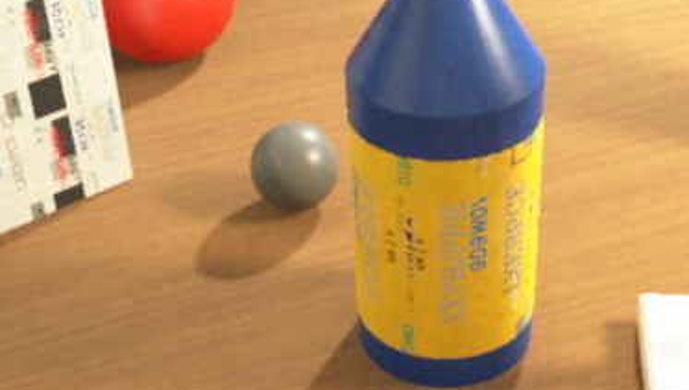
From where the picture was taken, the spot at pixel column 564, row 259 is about 51.5 centimeters away.
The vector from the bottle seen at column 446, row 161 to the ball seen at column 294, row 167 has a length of 14.2 centimeters.
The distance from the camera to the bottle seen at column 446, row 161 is 39.7 centimeters.
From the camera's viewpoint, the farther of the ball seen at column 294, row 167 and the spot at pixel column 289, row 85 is the spot at pixel column 289, row 85.
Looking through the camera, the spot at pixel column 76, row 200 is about 56.7 centimeters away.
